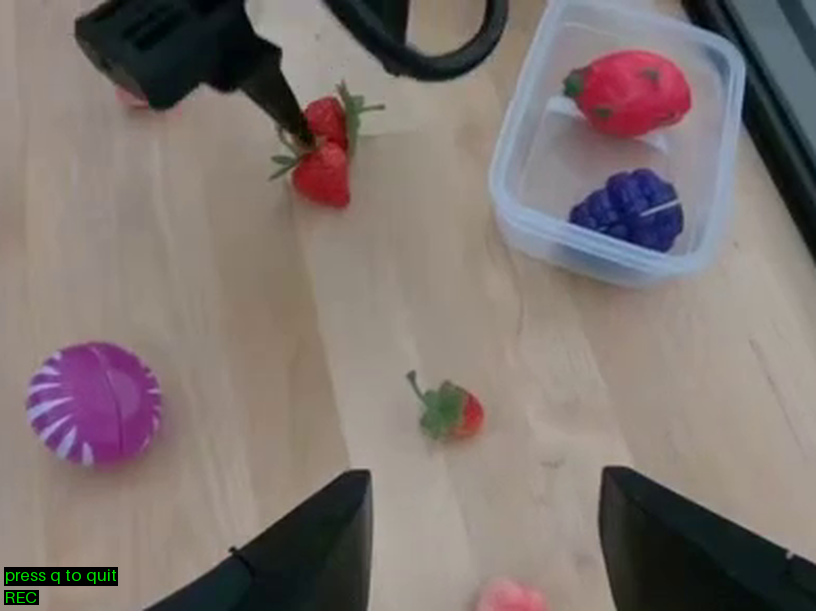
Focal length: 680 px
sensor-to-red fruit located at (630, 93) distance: 0.385 m.
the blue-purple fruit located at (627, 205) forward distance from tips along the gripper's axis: 0.265 m.
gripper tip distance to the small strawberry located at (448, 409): 0.221 m.
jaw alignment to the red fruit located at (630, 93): Right by 0.109 m and up by 0.075 m.
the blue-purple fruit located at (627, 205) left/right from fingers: Right by 0.096 m.
